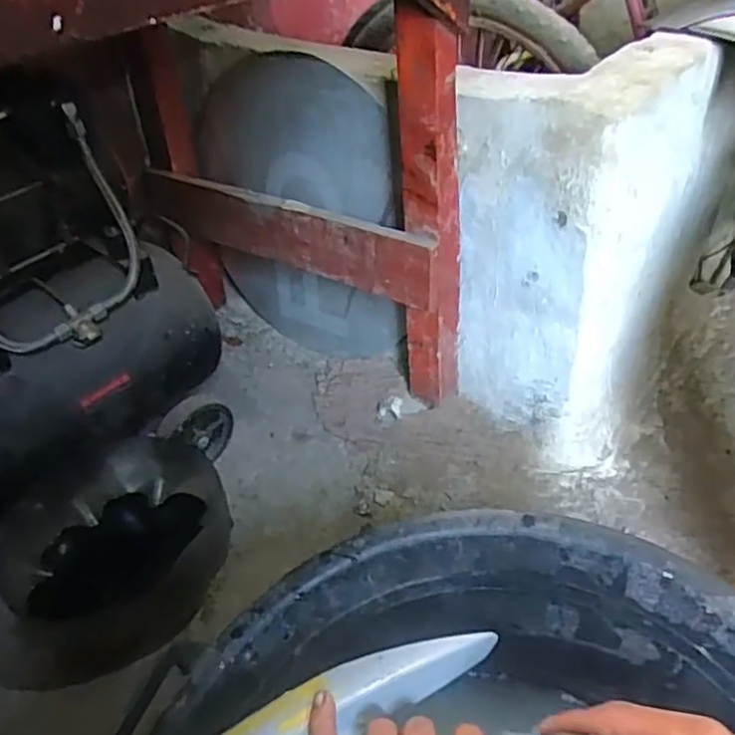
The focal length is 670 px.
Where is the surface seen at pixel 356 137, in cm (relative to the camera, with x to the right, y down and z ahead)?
(-1.5, -29.6, 86.7)

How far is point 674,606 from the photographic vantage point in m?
0.478

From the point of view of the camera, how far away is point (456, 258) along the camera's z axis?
0.828 metres

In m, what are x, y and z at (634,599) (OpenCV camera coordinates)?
(0.198, 0.171, 0.496)

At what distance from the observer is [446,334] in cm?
87.6

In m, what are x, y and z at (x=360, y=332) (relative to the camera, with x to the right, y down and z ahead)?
(-0.011, -0.054, 1.020)

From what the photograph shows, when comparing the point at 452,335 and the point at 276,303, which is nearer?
the point at 452,335

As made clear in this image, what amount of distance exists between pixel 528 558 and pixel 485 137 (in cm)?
45.8

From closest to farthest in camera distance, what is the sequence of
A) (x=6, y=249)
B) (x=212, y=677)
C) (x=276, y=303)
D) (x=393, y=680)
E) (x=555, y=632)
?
(x=393, y=680) → (x=212, y=677) → (x=555, y=632) → (x=6, y=249) → (x=276, y=303)

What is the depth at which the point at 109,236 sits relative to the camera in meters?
0.803

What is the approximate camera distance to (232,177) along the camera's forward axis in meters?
1.067

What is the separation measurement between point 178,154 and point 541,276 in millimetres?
598

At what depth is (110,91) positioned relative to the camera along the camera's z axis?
947 millimetres

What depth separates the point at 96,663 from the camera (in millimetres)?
675

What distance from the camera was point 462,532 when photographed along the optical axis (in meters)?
0.517

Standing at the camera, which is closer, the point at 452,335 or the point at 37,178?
the point at 37,178

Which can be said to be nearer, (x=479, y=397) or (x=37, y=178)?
(x=37, y=178)

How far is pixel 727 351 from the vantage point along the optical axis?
1054 millimetres

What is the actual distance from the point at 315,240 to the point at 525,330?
0.979ft

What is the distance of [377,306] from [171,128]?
41.8 centimetres

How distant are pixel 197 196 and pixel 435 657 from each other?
0.750 metres

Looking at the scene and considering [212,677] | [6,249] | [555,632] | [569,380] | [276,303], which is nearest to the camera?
[212,677]

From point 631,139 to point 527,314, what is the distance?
243mm
